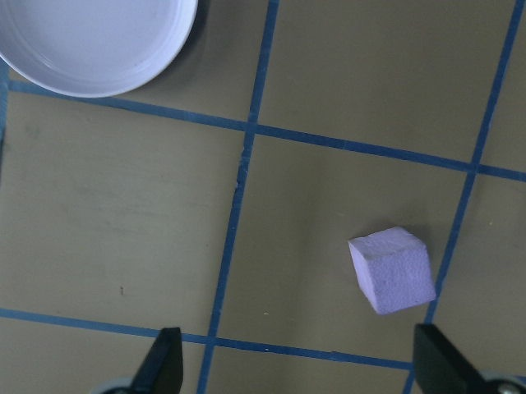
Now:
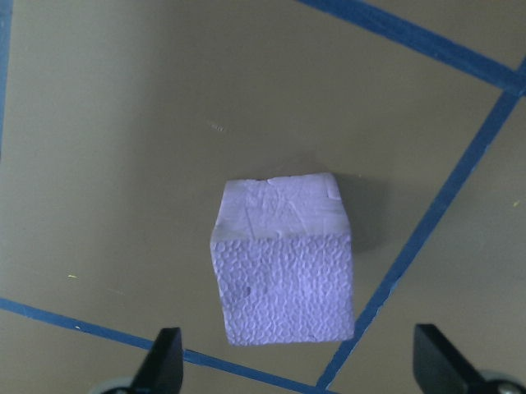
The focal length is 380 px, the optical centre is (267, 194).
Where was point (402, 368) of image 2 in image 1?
[461, 336]
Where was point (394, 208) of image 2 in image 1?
[433, 238]
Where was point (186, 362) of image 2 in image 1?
[332, 361]
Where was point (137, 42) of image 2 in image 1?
[301, 183]
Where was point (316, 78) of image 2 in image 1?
[383, 183]
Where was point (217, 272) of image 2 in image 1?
[369, 276]
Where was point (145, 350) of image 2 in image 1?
[308, 358]
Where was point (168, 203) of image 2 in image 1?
[318, 259]
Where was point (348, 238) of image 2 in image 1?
[424, 246]
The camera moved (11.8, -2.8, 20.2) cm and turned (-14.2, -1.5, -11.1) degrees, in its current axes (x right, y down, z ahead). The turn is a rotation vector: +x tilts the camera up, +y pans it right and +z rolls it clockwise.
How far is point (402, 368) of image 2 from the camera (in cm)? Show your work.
In image 1: (461, 336)
Lens distortion: small
Corrected for the turn = (461, 336) rotated by (14.2, 1.5, 11.1) degrees = (439, 270)
Parallax in y = 270 - 368 = -98 px
Pixels from centre = 270 - 194 = 76 px
Depth = (focal length × move down - pixels from centre × move ahead) / parallax = (380 × (-2.8) - 76 × 20.2) / (-98) = (-1064 - 1535.2) / (-98) = -2599.2 / (-98) = 26.5 cm
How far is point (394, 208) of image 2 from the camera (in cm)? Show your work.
In image 1: (433, 238)
Lens distortion: small
Corrected for the turn = (433, 238) rotated by (14.2, 1.5, 11.1) degrees = (441, 176)
Parallax in x = 441 - 394 = 47 px
Pixels from centre = 441 - 267 = 174 px
Depth = (focal length × move right - pixels from centre × move ahead) / parallax = (380 × 11.8 - 174 × 20.2) / 47 = (4484 - 3514.8) / 47 = 969.2 / 47 = 20.6 cm
